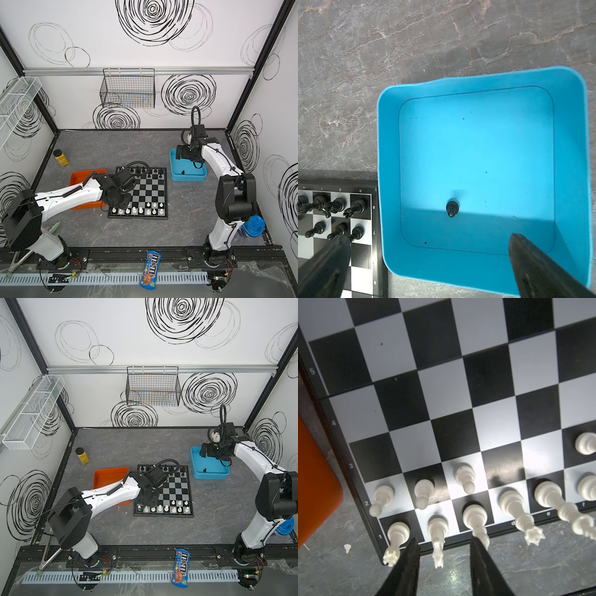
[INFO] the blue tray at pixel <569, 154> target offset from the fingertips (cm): 13.2 right, 1.3 up, 7.2 forward
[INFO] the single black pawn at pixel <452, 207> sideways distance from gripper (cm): 2.9 right
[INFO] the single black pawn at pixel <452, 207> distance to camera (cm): 19.9
